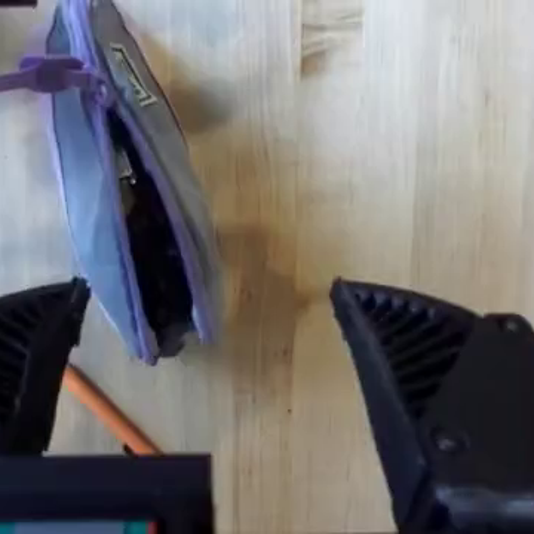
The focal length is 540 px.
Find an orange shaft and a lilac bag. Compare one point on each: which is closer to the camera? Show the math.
Orange shaft: at (88, 393), depth ~ 38.0 cm
Lilac bag: at (134, 199), depth ~ 30.0 cm
Compare the depths: 30.0 < 38.0
Answer: lilac bag
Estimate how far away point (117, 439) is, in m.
0.390
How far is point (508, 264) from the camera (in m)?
0.425
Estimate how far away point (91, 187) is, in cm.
28.7
